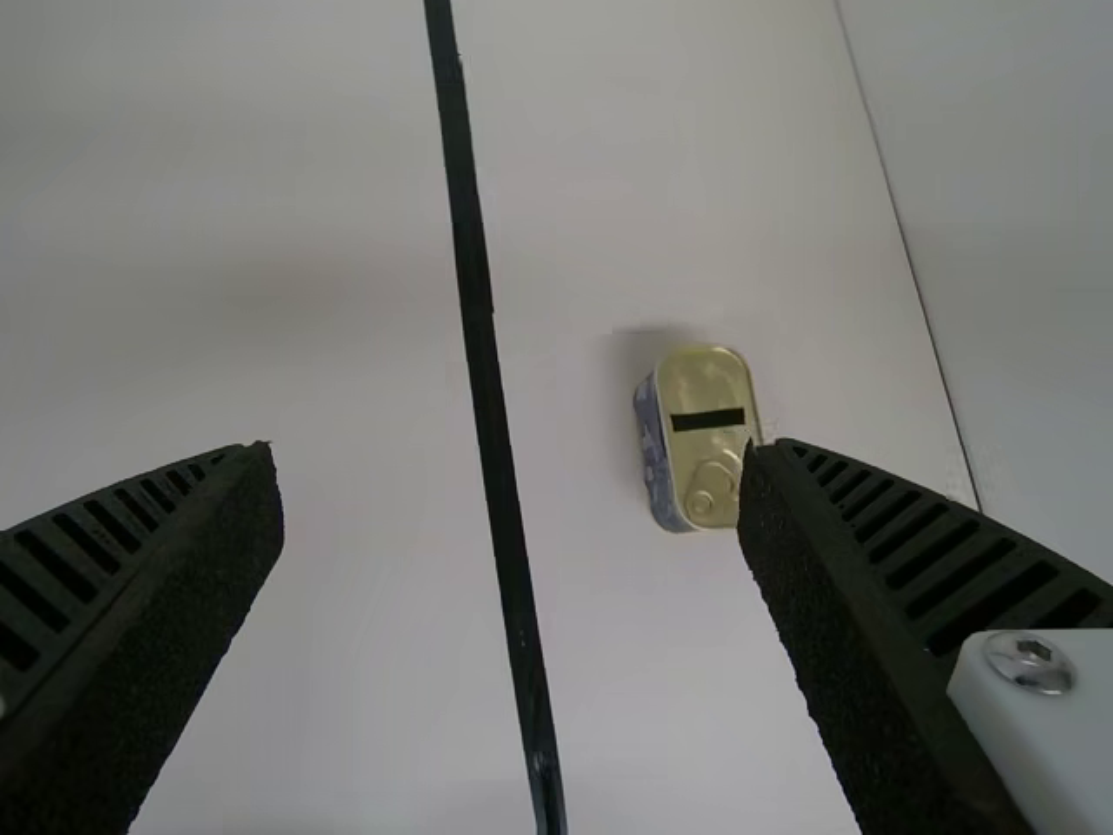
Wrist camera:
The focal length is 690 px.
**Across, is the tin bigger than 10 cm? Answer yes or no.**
no

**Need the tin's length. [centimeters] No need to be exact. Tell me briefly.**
10 cm.

